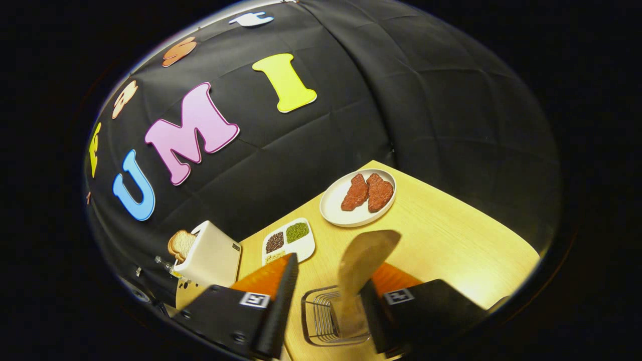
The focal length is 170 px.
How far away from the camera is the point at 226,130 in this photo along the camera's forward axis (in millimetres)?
457

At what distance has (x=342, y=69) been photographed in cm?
53.0

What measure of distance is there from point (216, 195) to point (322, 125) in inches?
19.92

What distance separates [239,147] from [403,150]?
2.418 feet

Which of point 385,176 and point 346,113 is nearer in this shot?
point 385,176

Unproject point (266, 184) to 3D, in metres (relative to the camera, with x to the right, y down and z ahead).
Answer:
(-0.206, 0.000, 0.572)

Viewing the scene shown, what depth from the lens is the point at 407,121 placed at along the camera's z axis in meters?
0.612

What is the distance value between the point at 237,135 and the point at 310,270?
516mm

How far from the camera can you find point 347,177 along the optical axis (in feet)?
1.567

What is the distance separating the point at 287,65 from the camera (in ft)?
1.485

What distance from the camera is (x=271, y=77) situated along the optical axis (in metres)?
0.451

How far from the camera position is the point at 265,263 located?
0.337m

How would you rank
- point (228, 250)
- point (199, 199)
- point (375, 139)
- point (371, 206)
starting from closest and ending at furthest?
point (371, 206) < point (228, 250) < point (199, 199) < point (375, 139)

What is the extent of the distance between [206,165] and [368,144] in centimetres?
67.6

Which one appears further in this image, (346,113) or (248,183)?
(346,113)

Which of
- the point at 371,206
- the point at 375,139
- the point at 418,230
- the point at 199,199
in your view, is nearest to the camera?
the point at 418,230

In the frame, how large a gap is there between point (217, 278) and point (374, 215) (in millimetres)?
424

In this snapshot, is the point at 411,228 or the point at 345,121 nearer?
the point at 411,228

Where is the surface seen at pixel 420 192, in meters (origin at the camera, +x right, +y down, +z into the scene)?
(0.229, 0.021, 0.325)

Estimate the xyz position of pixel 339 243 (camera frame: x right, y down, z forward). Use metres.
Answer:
(0.037, 0.141, 0.315)

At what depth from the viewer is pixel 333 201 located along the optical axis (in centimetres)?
43.6

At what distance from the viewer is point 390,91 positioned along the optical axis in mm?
558

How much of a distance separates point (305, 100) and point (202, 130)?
404 millimetres
